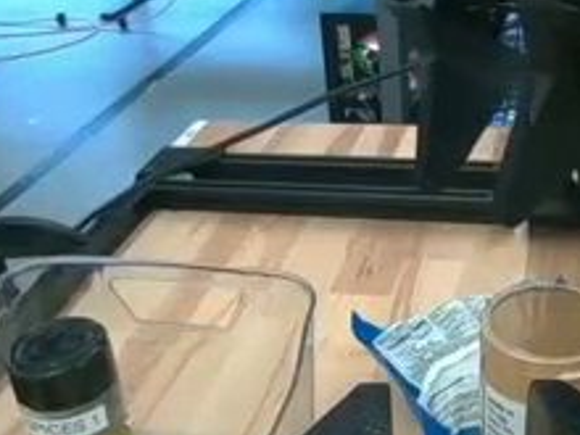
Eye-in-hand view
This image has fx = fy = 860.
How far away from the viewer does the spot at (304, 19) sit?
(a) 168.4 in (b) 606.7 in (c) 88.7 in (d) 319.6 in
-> a
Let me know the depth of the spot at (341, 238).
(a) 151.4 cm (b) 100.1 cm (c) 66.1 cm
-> c
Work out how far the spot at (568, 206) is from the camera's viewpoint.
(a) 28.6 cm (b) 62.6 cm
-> b
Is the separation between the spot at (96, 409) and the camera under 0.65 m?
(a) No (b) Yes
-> b
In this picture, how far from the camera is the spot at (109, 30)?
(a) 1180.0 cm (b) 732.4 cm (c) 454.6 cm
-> c
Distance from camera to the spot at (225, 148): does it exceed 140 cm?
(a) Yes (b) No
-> b
